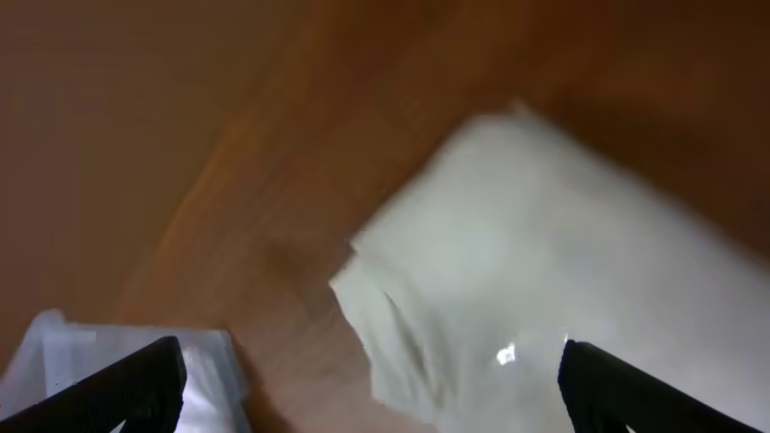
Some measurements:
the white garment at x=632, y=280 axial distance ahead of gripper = 8.2 centimeters
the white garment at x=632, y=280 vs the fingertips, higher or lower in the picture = higher
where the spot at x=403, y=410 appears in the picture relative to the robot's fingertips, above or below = below
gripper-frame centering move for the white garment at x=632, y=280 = right 11.7 centimeters and down 3.3 centimeters
